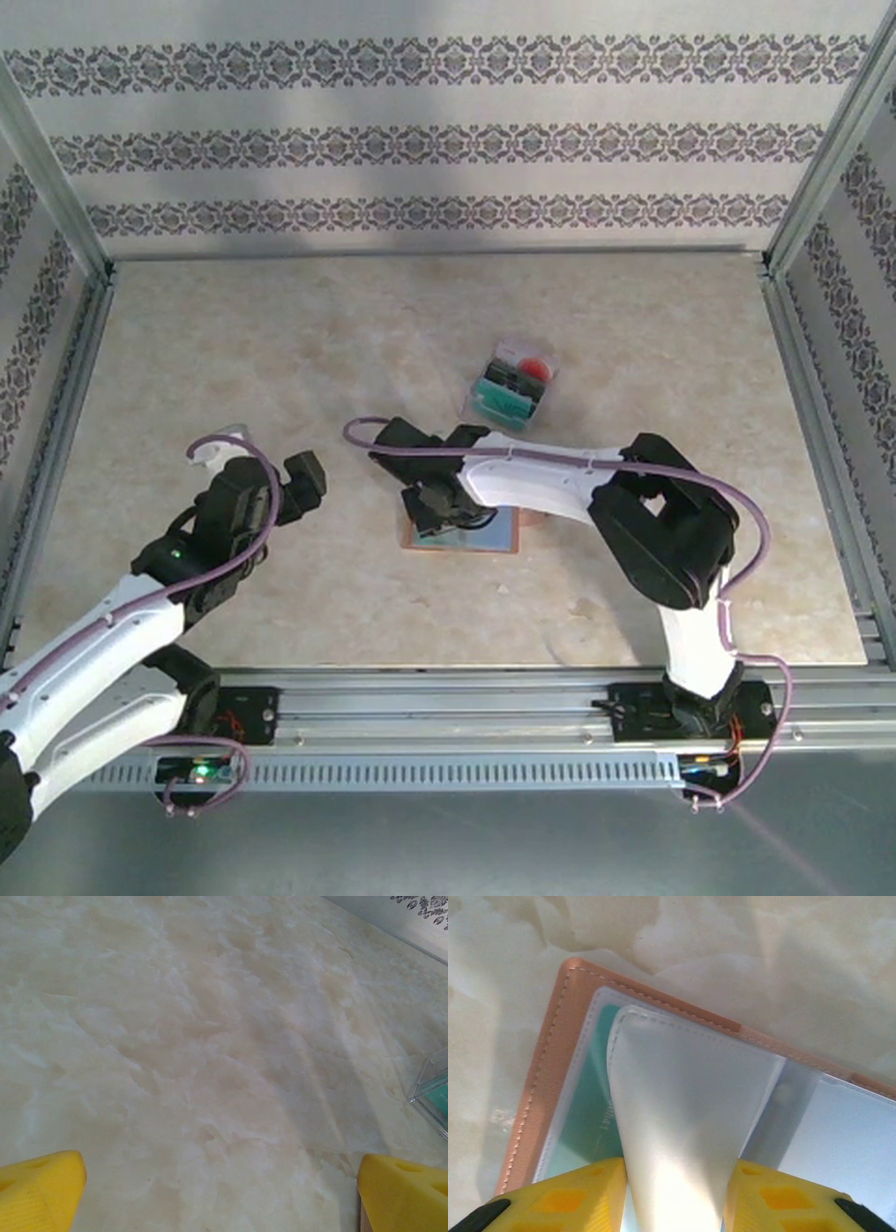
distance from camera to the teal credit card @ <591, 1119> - 9.5 centimetres
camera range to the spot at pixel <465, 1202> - 10.2 centimetres
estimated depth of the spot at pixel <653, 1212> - 9.4 centimetres
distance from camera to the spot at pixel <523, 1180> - 9.9 centimetres
